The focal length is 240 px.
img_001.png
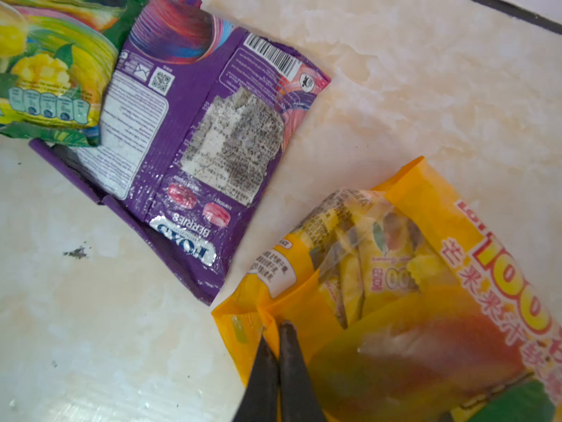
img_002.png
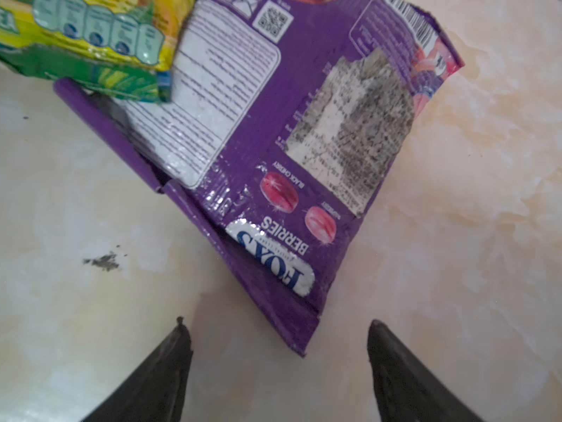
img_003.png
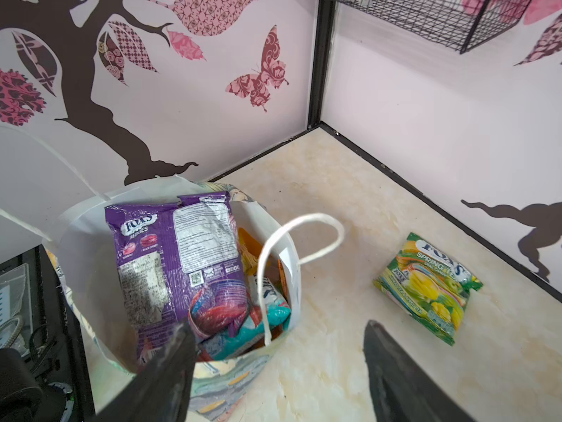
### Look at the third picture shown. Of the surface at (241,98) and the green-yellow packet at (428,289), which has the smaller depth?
green-yellow packet at (428,289)

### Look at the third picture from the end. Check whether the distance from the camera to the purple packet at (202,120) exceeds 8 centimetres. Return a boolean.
true

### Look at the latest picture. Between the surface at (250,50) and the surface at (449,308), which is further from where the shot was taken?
surface at (250,50)

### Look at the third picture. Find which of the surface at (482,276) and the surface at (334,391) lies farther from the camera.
surface at (482,276)

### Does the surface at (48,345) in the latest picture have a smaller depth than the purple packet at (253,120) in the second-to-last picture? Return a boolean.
false

